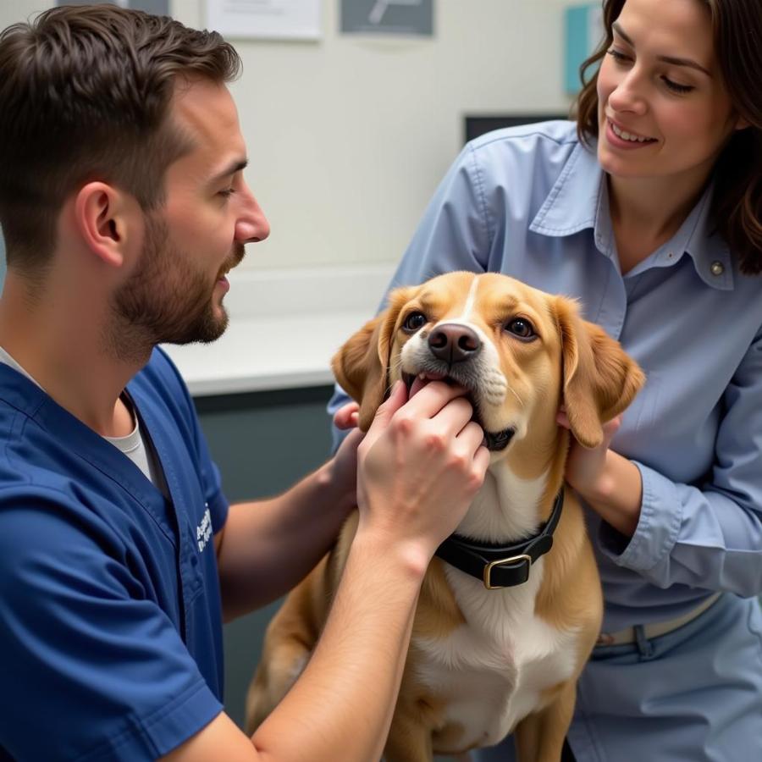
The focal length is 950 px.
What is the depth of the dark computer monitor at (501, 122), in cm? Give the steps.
Edge pixels: (463, 140), (567, 114)
True span ≈ 29.2 cm
Span in the image = √((567 − 463)² + (140 − 114)²) = 107 px
Distance = focal length × true span ÷ span in the image = 950 × 29.2 ÷ 107 = 259.3 cm
